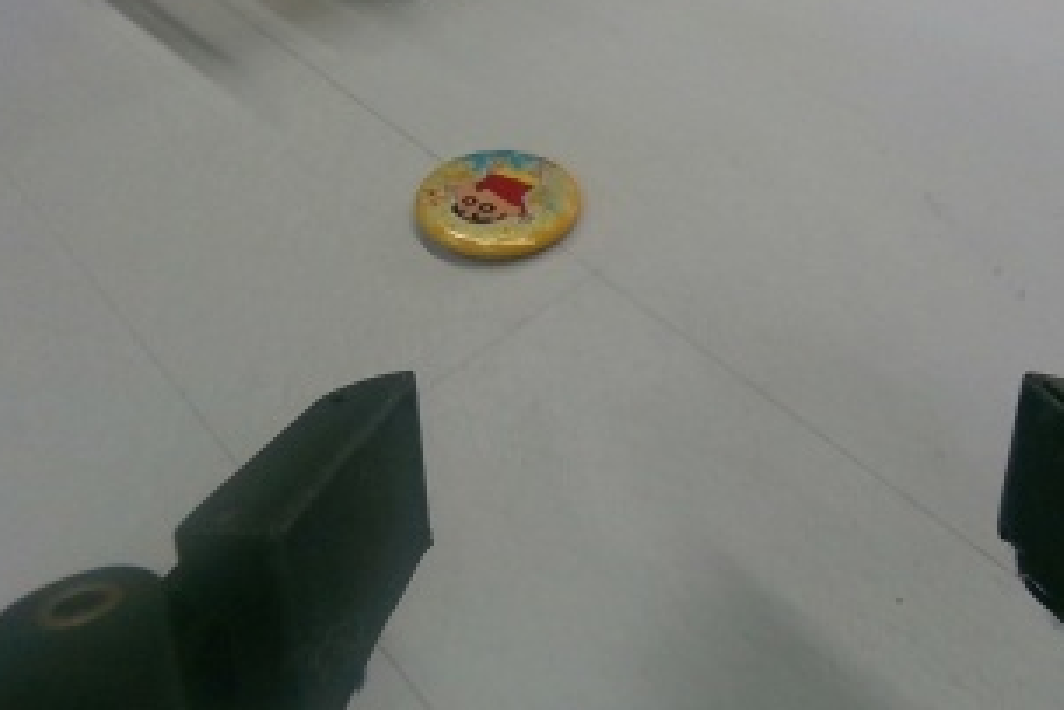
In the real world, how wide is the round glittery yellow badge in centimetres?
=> Approx. 4.2 centimeters
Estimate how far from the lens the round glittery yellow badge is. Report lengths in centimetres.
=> Approx. 20.2 centimeters
